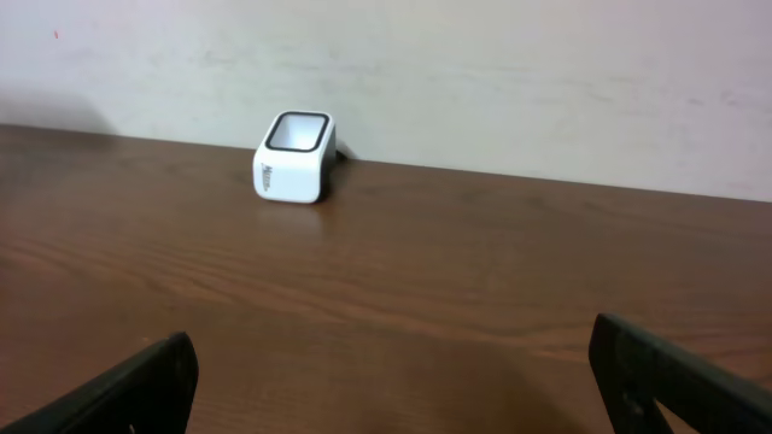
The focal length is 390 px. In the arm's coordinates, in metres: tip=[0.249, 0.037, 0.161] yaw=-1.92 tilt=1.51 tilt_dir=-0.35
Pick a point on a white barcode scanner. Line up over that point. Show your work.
White barcode scanner: at (293, 163)
Where the gripper would land: below the picture
Gap right in the picture ≈ -0.109 m
Gap up in the picture ≈ 0.382 m
Picture right, in the arm's axes = (cos(yaw), sin(yaw)) = (cos(-1.92), sin(-1.92)) = (-0.342, -0.940)
Picture up, in the arm's axes = (-sin(yaw), cos(yaw)) = (0.940, -0.342)
Move = gap right · picture right + gap up · picture up = -0.109 · (-0.342, -0.940) + 0.382 · (0.940, -0.342) = (0.396, -0.028) m
New position = tip + move = (0.249, 0.037) + (0.396, -0.028) = (0.645, 0.009) m
Distance to move = √(0.396² + (-0.028)²) = 0.397 m
Already lined up (within 0.02 m)? 0.397 ≥ 0.02, so no
